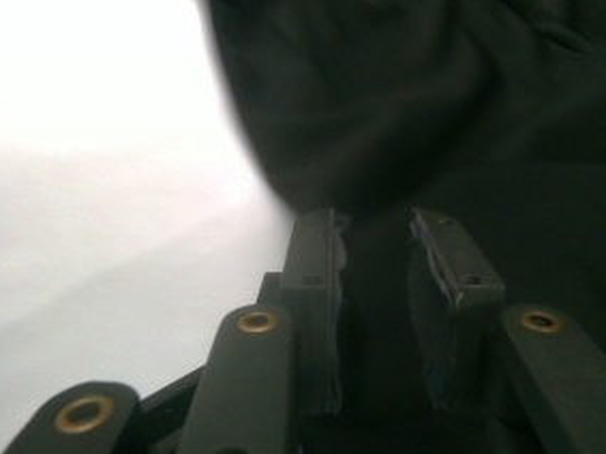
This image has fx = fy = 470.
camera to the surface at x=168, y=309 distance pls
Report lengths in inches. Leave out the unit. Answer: 5.7
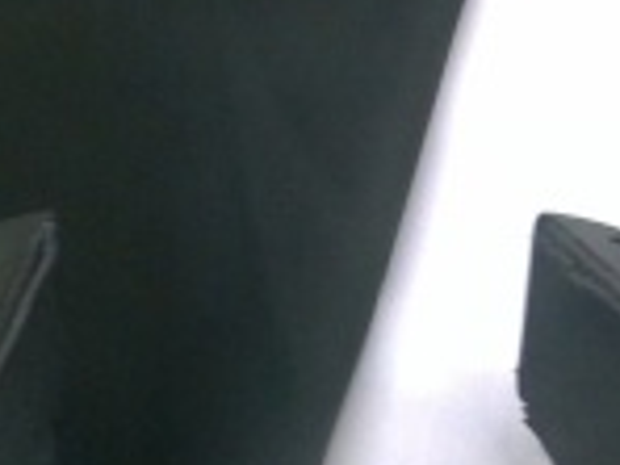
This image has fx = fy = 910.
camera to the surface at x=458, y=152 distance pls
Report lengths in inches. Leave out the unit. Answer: 5.5
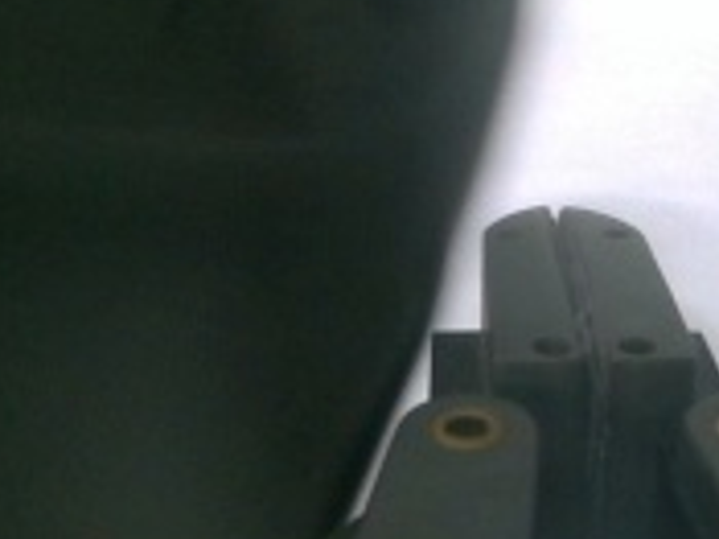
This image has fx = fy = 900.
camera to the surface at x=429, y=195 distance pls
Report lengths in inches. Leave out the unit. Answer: 4.5
